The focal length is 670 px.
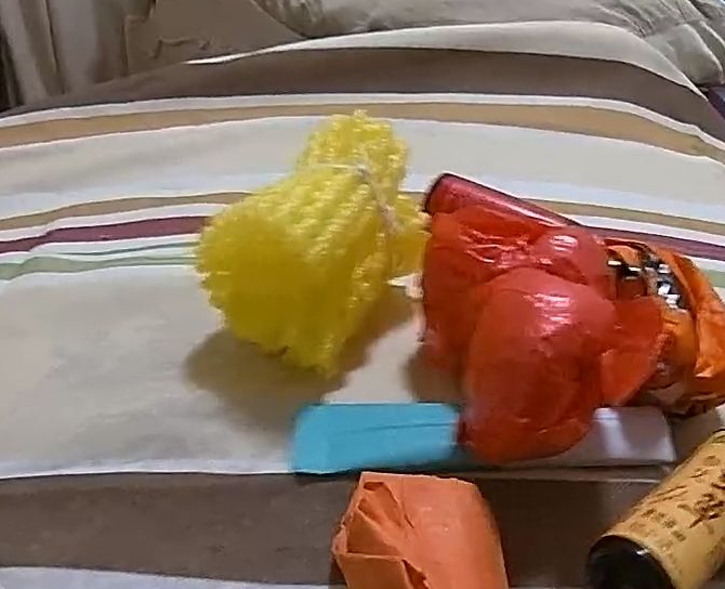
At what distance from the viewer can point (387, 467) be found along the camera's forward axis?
0.150m

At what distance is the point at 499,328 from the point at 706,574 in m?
0.066

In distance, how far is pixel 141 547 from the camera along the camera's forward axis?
0.136 m

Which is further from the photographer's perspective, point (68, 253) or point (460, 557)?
point (68, 253)

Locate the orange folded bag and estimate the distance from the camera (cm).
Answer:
[433,588], 10.9 cm

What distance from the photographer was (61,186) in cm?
28.2

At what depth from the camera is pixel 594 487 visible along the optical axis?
148mm

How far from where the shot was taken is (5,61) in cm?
152.3

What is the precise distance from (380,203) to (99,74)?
186.0 cm

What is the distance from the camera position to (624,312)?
14.0 cm

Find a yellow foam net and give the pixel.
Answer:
(314, 274)

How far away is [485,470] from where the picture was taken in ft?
0.503

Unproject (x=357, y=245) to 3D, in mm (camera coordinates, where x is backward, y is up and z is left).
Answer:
(-173, 13, 1)

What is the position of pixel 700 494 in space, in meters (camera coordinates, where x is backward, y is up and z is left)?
(-0.121, -0.039, -0.071)

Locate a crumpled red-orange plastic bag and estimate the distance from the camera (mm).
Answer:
(541, 339), 126 mm

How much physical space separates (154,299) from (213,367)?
0.042 meters

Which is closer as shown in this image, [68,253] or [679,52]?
[68,253]

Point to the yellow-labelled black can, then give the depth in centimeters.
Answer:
[682,528], 11.5 centimeters

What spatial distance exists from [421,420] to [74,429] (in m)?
0.093

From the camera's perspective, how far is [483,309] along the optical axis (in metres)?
0.139
